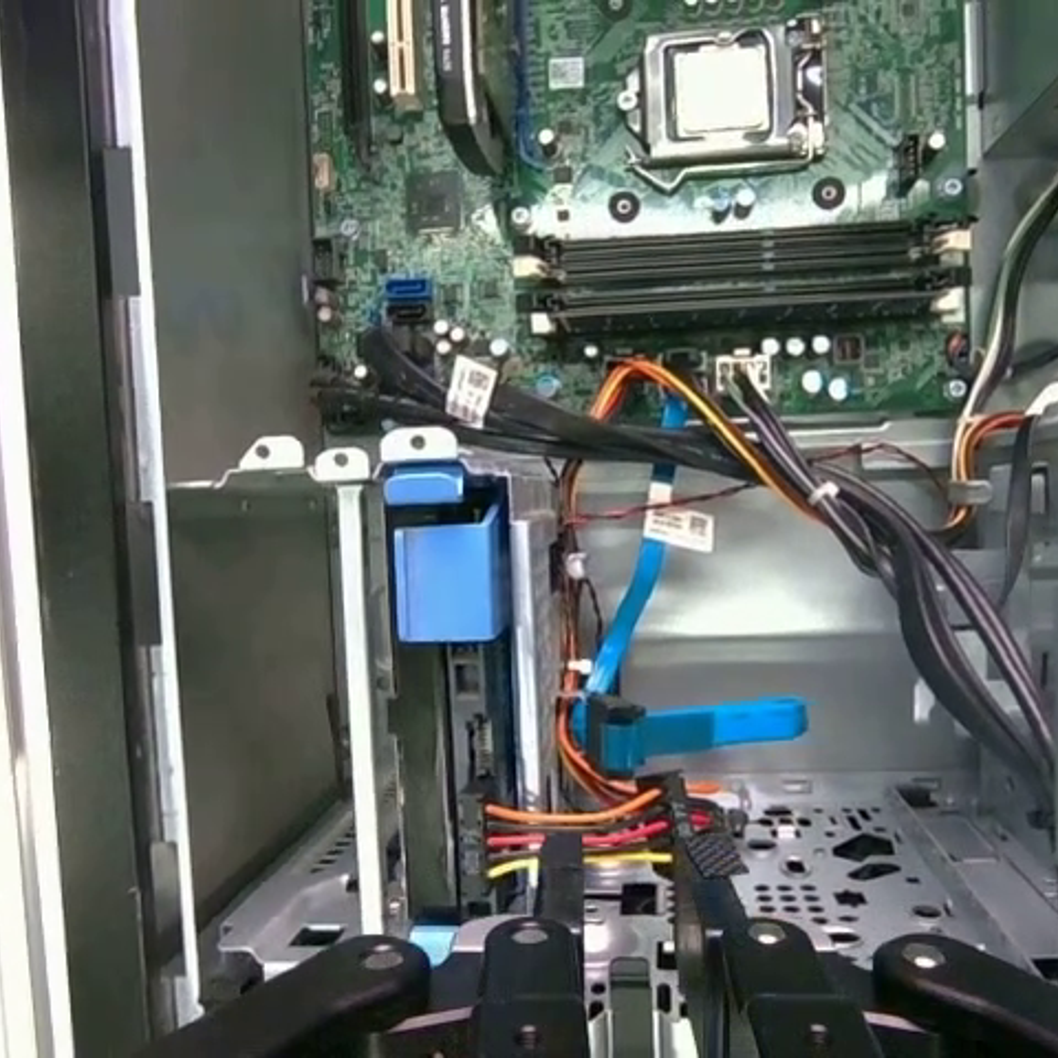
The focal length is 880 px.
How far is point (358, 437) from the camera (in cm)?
34.4
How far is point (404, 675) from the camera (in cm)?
20.4
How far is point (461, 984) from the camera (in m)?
0.109
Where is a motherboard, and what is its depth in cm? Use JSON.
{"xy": [565, 188], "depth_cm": 32.9}
